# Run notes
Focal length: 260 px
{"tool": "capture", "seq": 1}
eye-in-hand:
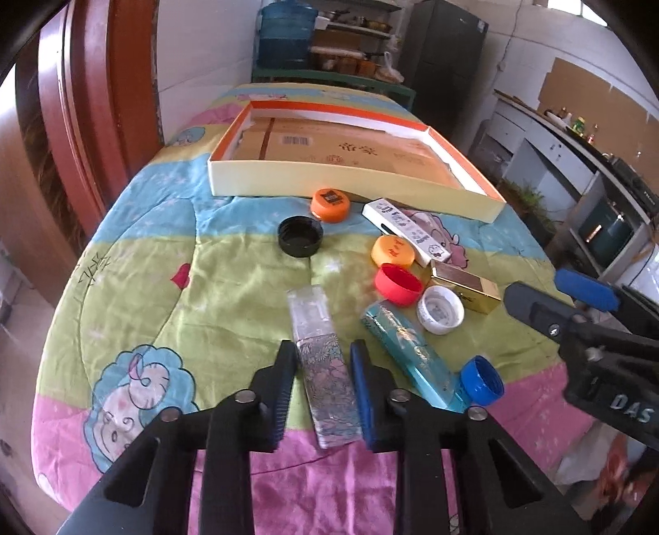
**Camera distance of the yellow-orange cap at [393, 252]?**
16.7 cm

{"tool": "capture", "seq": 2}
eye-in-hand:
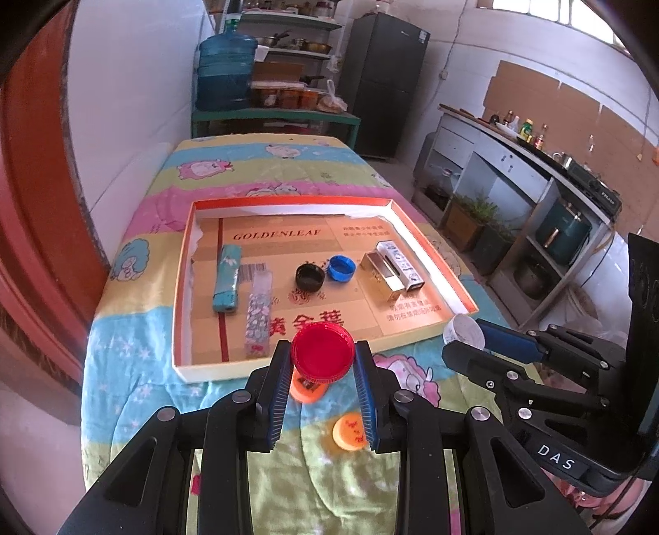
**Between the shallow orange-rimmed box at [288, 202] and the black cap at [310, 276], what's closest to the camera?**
the black cap

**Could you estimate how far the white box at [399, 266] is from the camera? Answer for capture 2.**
30.3 cm

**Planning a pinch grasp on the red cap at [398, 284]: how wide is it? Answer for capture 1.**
3.0 cm

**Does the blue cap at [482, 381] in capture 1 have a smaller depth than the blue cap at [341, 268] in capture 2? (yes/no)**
yes

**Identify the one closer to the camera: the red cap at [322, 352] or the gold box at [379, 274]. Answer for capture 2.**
the red cap

